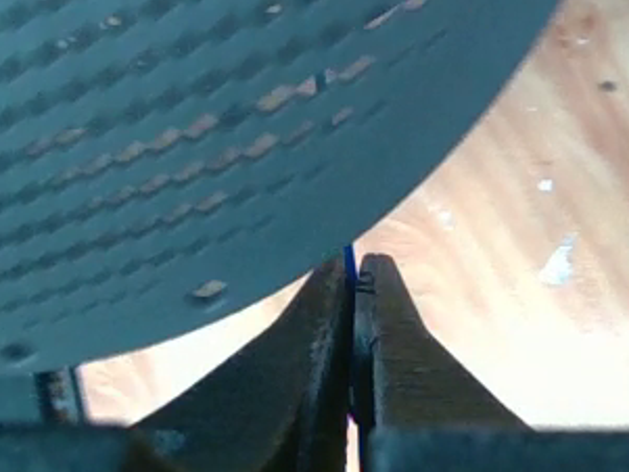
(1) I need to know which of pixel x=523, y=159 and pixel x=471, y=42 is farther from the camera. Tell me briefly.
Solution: Pixel x=523, y=159 sits farther back.
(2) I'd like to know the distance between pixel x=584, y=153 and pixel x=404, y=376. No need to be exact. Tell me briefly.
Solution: 9 inches
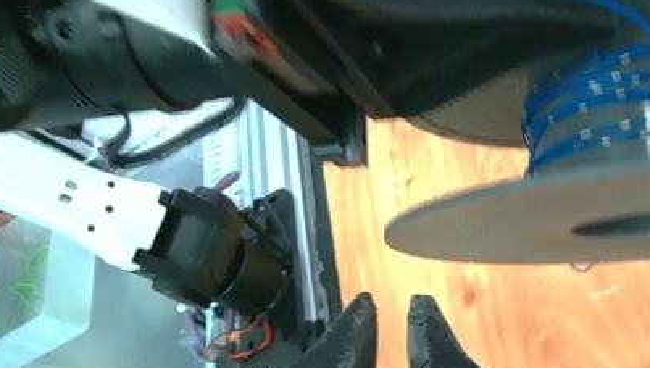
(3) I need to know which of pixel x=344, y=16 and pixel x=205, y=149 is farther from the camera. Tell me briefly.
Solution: Pixel x=205, y=149 sits farther back.
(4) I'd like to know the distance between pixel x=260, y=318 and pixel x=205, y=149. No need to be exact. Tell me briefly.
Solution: 10 inches
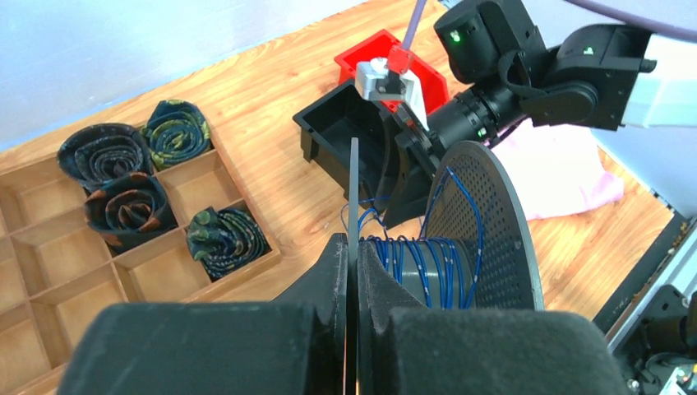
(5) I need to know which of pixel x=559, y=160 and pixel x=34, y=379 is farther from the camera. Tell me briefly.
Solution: Pixel x=559, y=160 sits farther back.
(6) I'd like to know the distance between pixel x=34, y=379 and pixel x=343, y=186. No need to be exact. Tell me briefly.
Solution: 16 inches
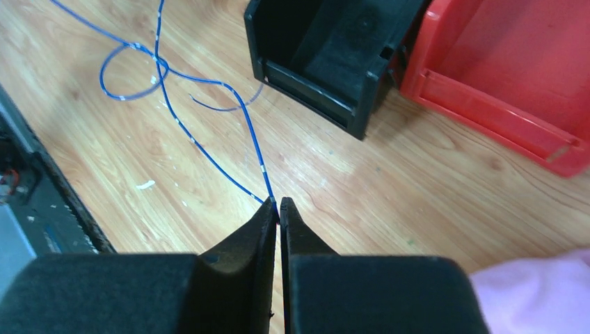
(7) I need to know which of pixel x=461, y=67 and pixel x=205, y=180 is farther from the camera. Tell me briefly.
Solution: Pixel x=205, y=180 sits farther back.
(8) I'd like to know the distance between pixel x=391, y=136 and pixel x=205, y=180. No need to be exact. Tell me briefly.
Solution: 8 inches
